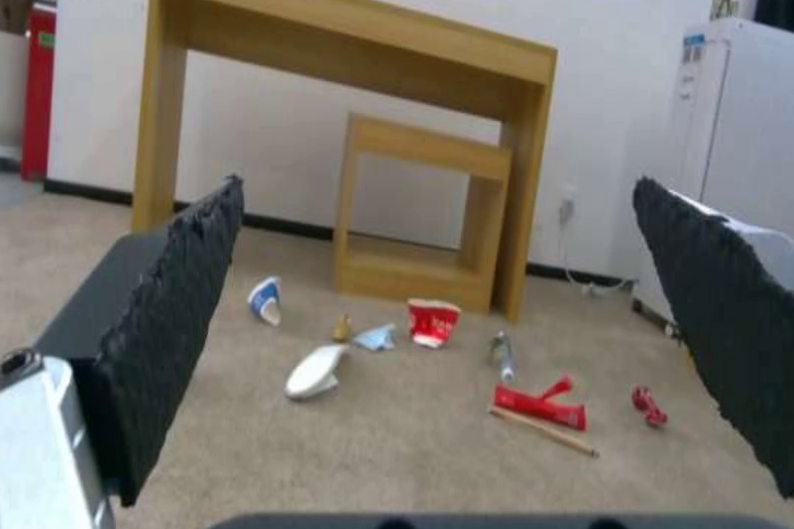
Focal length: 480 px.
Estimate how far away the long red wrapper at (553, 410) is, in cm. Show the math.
True size ~ 22.4 cm
Endpoints: (495, 396), (586, 418)
Size in pixels = sqrt((586 - 495)**2 + (418 - 396)**2) = 94 px
Depth = focal length * true size / size in pixels = 480 * 22.4 / 94 = 114.4 cm
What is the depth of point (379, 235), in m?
2.246
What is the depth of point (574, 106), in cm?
233.9
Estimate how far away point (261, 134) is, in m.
2.132
